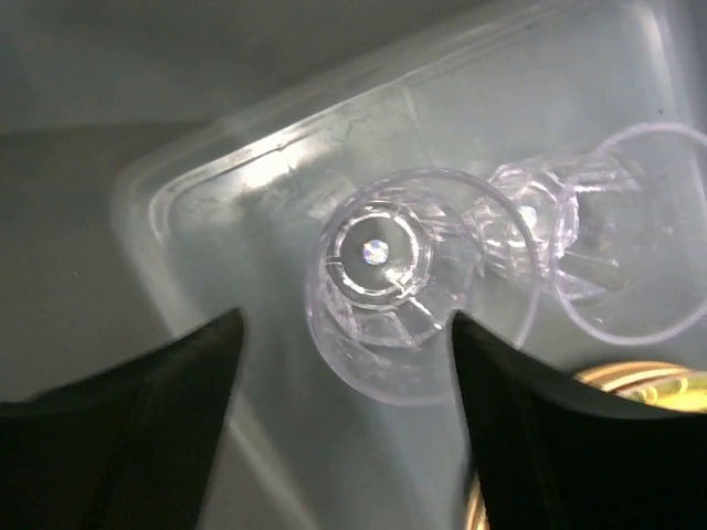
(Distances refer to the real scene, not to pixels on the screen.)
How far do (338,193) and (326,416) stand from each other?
0.126m

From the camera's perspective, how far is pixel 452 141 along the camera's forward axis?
23.3 cm

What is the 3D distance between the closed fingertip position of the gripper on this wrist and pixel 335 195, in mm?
94

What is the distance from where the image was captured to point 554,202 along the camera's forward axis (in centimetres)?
25.0

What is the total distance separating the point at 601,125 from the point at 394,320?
0.163 m

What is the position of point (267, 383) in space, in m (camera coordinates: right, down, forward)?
(-0.052, 0.067, 0.237)

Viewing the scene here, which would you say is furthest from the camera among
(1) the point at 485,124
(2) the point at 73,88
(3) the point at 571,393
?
(1) the point at 485,124

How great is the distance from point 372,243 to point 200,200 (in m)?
0.091

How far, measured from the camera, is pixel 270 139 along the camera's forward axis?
21.5cm

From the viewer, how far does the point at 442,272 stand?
0.245 meters

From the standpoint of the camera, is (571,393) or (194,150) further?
(194,150)

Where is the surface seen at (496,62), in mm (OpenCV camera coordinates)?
(71, -106, 229)

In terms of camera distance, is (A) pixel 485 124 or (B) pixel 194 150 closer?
(B) pixel 194 150

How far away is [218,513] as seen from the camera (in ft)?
0.796

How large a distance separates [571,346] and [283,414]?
180mm

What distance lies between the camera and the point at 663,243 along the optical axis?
0.268 m

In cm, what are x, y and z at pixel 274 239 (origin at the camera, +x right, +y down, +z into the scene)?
(-4.6, -1.2, 22.4)

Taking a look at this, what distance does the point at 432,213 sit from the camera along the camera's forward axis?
23.8 cm

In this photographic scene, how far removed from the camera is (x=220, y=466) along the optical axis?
236mm

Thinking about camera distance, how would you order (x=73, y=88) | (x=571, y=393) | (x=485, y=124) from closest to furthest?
(x=571, y=393)
(x=73, y=88)
(x=485, y=124)

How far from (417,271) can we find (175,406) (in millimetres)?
165

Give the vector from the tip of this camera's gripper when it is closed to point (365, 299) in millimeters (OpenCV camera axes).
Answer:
(7, 2, 90)

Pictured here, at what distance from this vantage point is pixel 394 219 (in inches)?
9.23

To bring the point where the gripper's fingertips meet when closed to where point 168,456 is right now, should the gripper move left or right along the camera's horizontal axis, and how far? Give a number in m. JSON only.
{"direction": "left", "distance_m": 0.036}

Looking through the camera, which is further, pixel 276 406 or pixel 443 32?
pixel 276 406

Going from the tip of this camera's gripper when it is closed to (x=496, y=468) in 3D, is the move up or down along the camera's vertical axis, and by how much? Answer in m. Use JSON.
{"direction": "down", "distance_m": 0.027}

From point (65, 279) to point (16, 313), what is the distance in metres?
0.029
